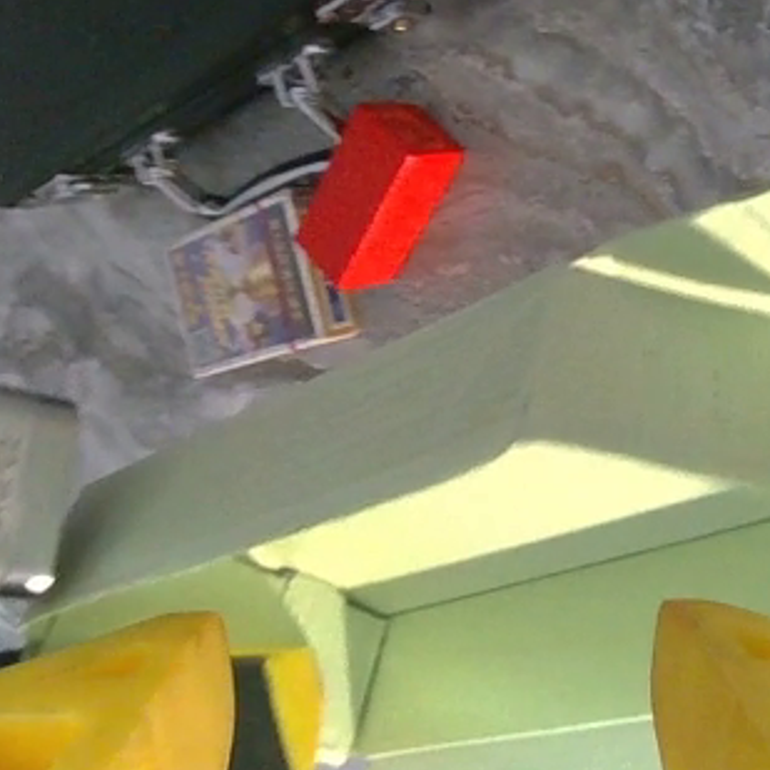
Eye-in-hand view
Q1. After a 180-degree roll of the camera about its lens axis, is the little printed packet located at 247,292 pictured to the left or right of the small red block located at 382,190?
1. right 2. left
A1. 1.

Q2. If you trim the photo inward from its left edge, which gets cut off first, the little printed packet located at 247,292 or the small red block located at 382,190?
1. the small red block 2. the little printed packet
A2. 2.

